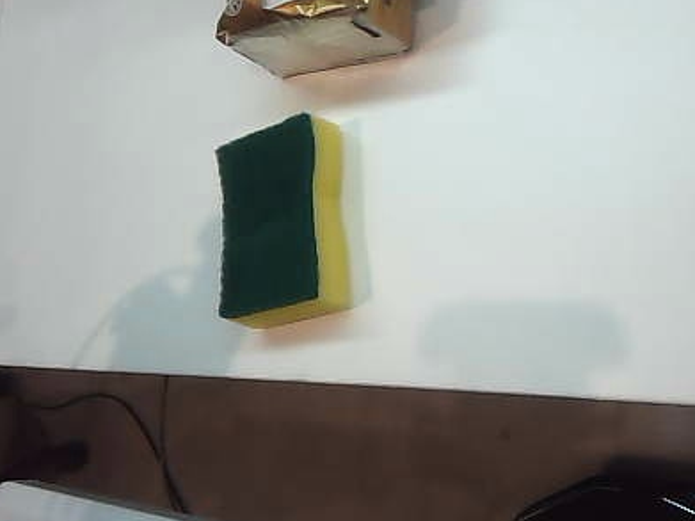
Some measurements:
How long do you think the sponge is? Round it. The object referred to as the sponge is roughly 11 centimeters long.
